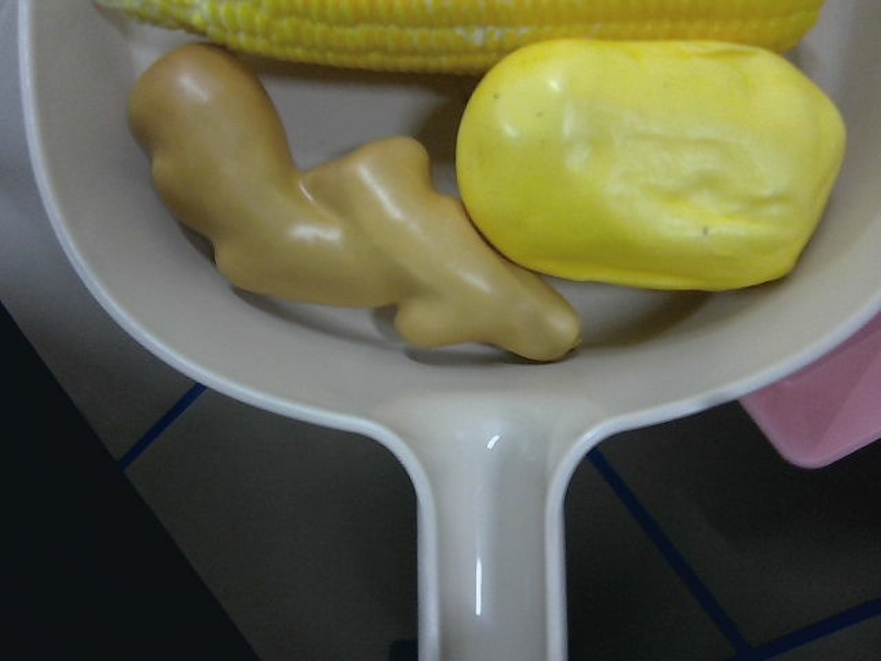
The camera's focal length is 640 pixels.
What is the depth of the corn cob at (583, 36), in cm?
15.0
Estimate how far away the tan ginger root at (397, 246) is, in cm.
16.1
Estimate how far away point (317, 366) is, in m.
0.160
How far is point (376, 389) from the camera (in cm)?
15.6
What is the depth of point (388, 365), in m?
0.167
